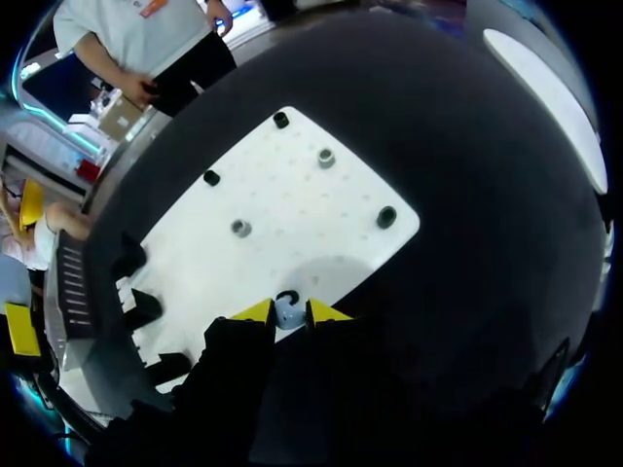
> Say the depth of the white board @ (x=321, y=242).
A. 0.061 m
B. 0.132 m
C. 0.287 m
B. 0.132 m
> Say the depth of the small pale earbud @ (x=286, y=315).
A. 0.029 m
B. 0.108 m
C. 0.070 m
D. 0.045 m
B. 0.108 m
> Say the depth of pixel (x=177, y=282).
A. 0.155 m
B. 0.075 m
A. 0.155 m
> Say the depth of pixel (x=146, y=354).
A. 0.103 m
B. 0.203 m
C. 0.074 m
D. 0.145 m
D. 0.145 m
> Say the depth of pixel (x=217, y=213).
A. 0.161 m
B. 0.093 m
C. 0.053 m
D. 0.030 m
A. 0.161 m
> Say the depth of pixel (x=147, y=341).
A. 0.072 m
B. 0.149 m
C. 0.035 m
B. 0.149 m
